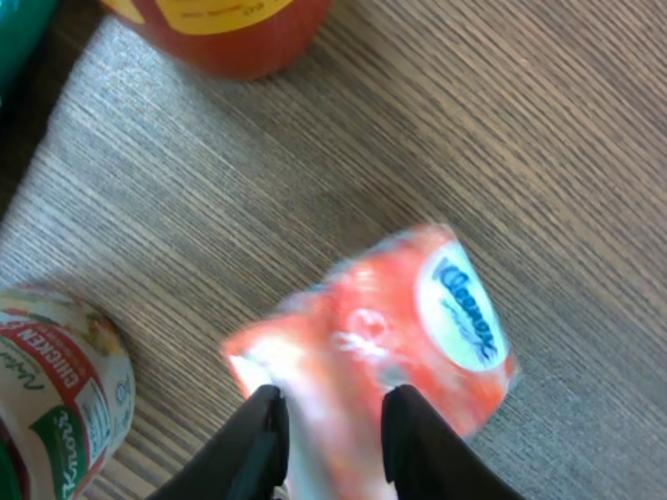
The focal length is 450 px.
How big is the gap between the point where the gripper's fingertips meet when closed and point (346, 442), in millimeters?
21

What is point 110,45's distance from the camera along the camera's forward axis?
140 millimetres

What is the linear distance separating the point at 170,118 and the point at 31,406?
89 mm

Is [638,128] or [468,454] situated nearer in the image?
[468,454]

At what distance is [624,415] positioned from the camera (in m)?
0.159

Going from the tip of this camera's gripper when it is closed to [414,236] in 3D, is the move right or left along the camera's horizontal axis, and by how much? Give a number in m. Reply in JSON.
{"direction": "right", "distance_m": 0.024}

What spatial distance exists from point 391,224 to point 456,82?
0.050m

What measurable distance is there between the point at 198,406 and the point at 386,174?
100 mm

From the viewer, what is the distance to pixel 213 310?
5.89 inches

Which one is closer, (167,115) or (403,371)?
(403,371)

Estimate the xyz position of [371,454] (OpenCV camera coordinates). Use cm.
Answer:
(1.0, 5.1, 11.1)

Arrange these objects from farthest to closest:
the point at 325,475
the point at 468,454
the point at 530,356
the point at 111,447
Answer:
the point at 530,356
the point at 111,447
the point at 325,475
the point at 468,454

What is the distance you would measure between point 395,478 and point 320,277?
0.237ft

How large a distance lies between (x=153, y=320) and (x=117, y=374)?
0.020 meters

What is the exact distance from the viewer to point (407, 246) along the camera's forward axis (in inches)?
5.10

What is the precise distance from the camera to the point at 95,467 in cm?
12.2

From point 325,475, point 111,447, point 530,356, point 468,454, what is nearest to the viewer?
point 468,454

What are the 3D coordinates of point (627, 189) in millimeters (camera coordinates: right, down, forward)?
(100, -21, 151)

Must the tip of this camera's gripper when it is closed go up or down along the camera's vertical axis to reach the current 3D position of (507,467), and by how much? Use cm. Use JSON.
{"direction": "down", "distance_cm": 4.4}

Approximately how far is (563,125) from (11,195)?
18.0 cm

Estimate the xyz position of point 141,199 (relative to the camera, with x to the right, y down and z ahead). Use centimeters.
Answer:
(-6.2, -1.6, 14.5)

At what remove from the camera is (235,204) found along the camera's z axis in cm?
14.6

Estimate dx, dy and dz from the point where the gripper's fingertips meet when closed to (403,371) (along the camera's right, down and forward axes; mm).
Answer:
(18, -2, 22)

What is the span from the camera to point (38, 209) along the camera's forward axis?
144 mm

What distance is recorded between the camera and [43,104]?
141 mm

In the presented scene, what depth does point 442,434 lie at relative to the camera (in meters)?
0.070

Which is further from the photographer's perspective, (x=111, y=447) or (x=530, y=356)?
(x=530, y=356)
